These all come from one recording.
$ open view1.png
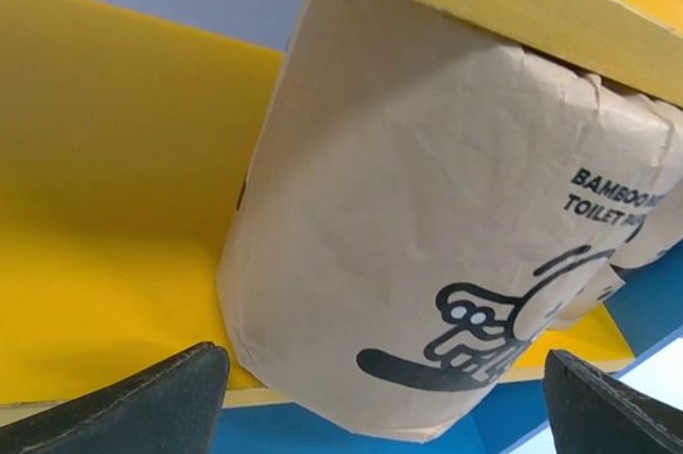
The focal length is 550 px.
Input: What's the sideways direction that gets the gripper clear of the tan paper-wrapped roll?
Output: left
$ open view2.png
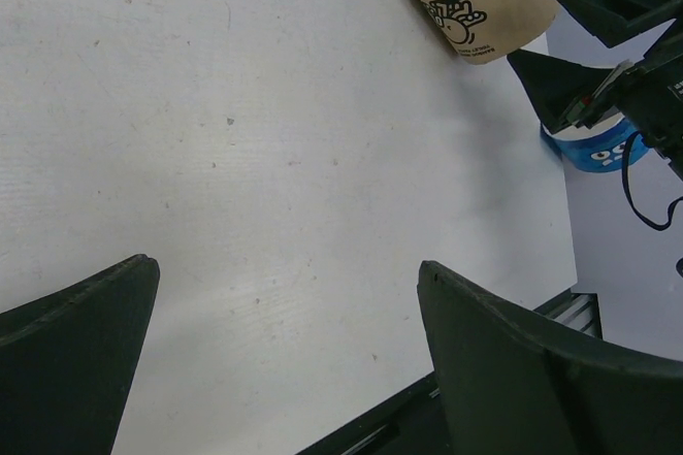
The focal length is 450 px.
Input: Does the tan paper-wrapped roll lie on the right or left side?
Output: right
